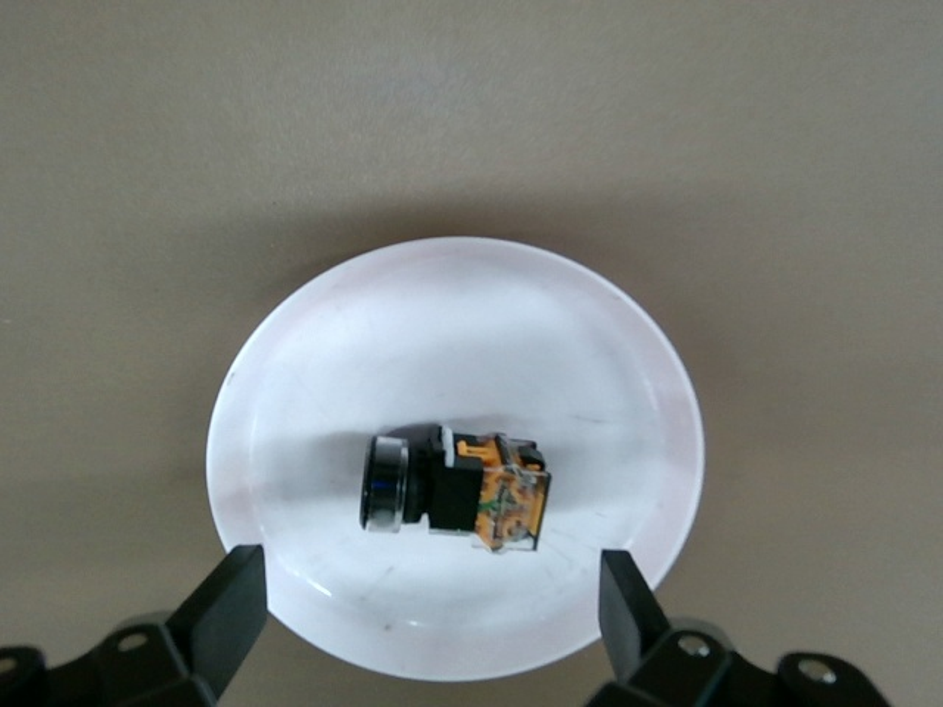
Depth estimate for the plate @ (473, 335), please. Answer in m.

The z-distance from the camera to the plate @ (473, 335) is 0.213 m.

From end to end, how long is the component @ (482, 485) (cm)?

The span of the component @ (482, 485) along its longest direction is 6.6 cm.

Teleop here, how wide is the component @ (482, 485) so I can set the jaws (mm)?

The physical width of the component @ (482, 485) comes out to 36 mm.

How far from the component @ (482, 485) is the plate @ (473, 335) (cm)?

In the real scene, the plate @ (473, 335) and the component @ (482, 485) are separated by 5.5 cm, point to point.

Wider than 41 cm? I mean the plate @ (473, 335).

no

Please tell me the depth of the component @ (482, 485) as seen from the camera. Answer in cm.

The camera sees the component @ (482, 485) at a depth of 20.2 cm.

